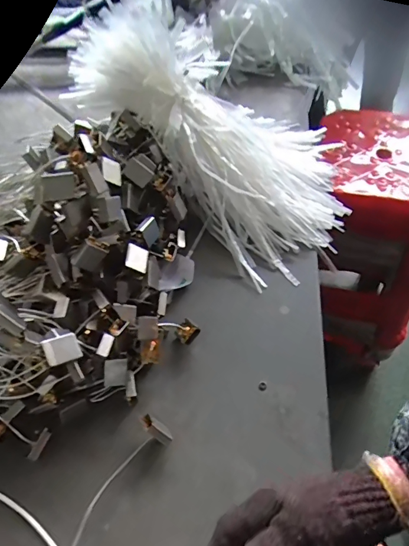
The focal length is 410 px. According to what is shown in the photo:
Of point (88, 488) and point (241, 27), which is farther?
point (241, 27)

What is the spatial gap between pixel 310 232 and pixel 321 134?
199mm

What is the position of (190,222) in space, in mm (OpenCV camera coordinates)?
(-20, -73, 599)

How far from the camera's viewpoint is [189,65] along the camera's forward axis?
20.94 inches

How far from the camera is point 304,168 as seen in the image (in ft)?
2.044

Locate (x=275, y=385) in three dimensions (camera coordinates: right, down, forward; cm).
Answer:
(8.5, 13.5, 49.3)

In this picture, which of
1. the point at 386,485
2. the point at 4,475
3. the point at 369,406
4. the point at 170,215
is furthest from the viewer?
the point at 369,406

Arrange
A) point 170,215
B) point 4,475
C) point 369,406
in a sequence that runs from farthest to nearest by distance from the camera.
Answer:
point 369,406 → point 170,215 → point 4,475

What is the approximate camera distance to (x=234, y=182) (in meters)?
0.586

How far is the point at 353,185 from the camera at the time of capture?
777 millimetres

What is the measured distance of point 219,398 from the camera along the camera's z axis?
480mm

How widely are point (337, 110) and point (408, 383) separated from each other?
784 millimetres

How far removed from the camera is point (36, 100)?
31.42 inches

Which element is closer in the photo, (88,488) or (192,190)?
(88,488)

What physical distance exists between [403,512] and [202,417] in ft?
0.722

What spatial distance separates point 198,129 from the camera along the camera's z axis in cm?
56.8

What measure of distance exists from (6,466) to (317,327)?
40.3cm

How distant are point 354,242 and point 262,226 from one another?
292 millimetres

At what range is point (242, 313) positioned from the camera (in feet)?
1.783

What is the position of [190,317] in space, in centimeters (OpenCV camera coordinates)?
(-1.8, 5.8, 52.9)

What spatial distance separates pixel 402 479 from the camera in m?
0.316

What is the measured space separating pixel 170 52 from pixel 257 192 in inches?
8.29

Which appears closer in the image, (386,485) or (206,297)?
(386,485)
